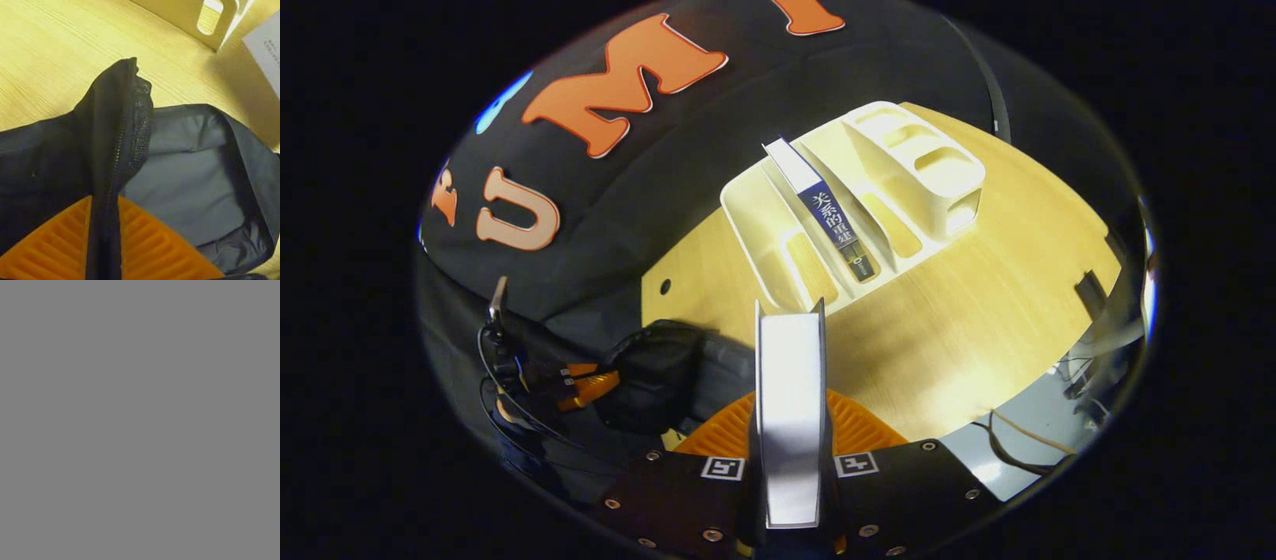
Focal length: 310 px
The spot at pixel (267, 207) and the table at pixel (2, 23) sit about 507 mm from each other.
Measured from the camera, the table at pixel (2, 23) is 428 mm away.
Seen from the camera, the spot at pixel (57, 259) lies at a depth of 98 mm.
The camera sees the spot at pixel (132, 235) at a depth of 119 mm.
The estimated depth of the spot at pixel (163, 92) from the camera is 414 mm.
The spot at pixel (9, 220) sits 326 mm from the camera.
